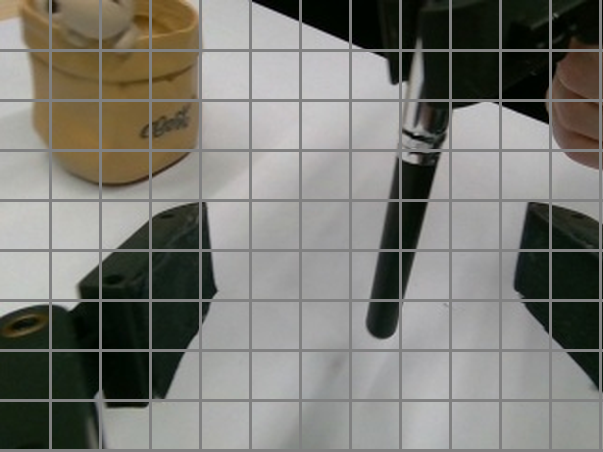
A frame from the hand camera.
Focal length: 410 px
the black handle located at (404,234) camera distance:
120mm
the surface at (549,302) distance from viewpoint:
85mm
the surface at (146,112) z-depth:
205mm
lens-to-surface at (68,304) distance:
174mm
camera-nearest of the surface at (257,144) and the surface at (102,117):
The surface at (102,117)
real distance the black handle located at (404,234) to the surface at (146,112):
147mm
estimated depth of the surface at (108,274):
74mm
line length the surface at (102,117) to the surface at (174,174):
52mm
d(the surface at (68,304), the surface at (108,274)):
119mm
